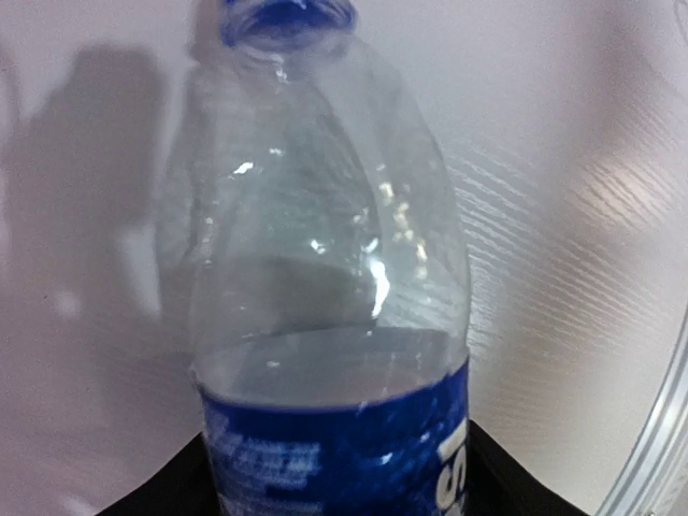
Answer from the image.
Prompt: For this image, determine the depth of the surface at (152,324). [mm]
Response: ~97mm

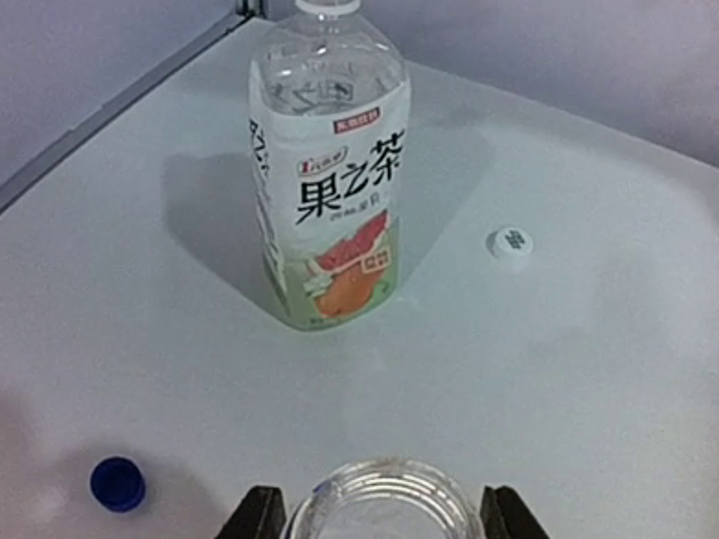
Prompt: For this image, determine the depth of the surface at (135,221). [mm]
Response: ~465mm

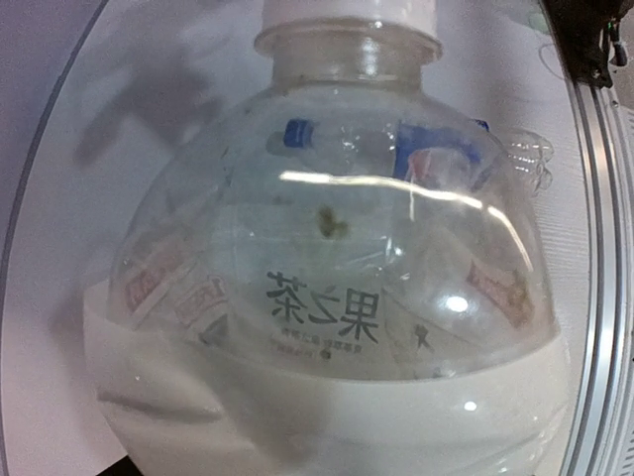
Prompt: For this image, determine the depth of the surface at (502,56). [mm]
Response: ~316mm

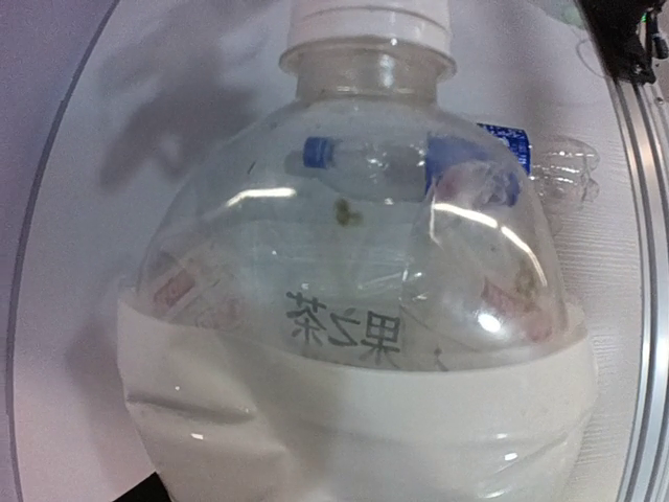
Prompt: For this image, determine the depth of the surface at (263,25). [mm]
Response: ~357mm

